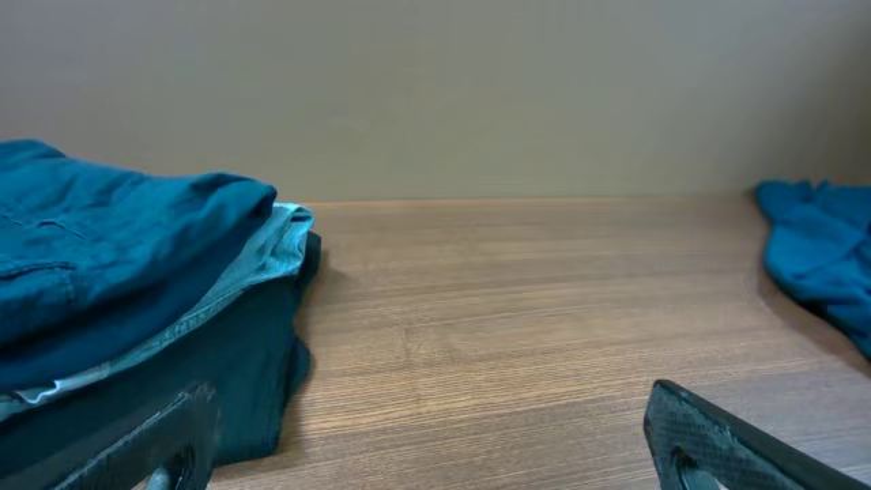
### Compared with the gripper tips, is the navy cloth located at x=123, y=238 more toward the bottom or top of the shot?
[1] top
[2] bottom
1

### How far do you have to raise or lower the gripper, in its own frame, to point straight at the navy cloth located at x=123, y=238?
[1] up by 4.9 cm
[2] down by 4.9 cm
2

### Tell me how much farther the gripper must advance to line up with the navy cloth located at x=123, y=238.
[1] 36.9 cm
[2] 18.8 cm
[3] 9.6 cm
2

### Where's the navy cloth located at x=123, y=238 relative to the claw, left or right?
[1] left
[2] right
1

